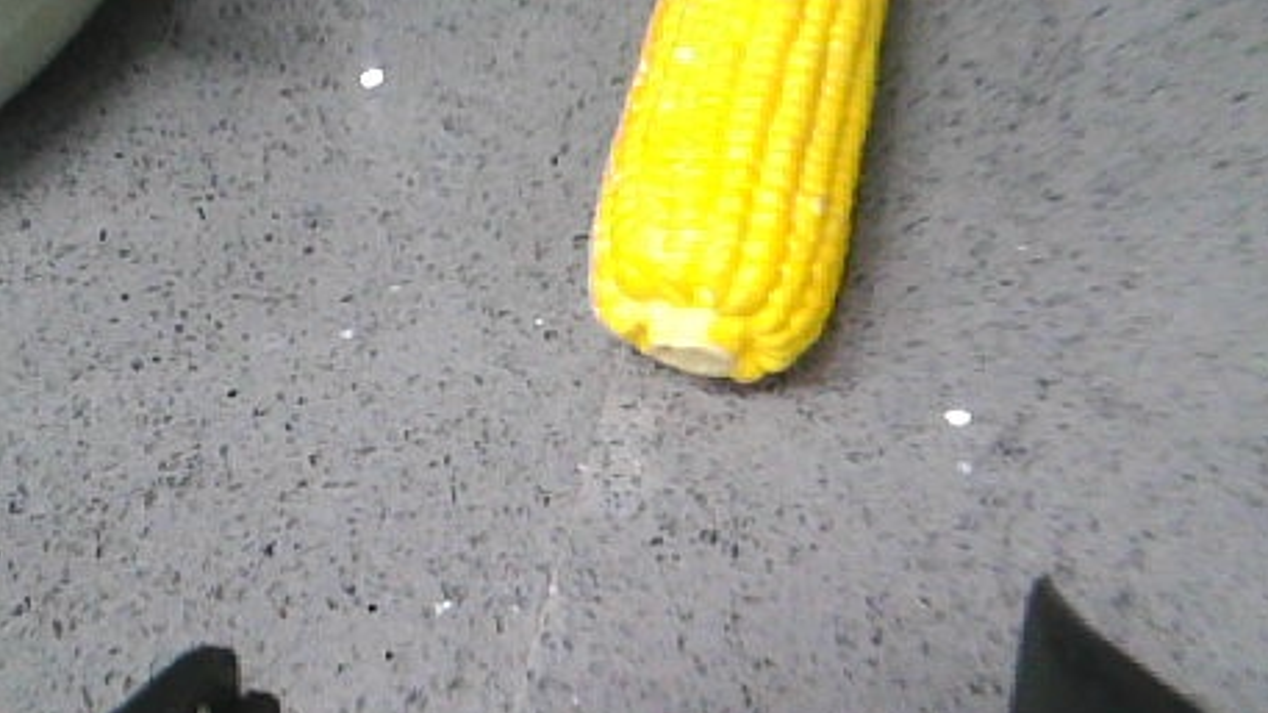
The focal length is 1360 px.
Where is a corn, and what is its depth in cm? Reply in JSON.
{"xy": [733, 167], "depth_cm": 26.5}
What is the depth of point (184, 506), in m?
0.297
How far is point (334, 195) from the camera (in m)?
0.326
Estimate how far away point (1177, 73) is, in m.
0.318
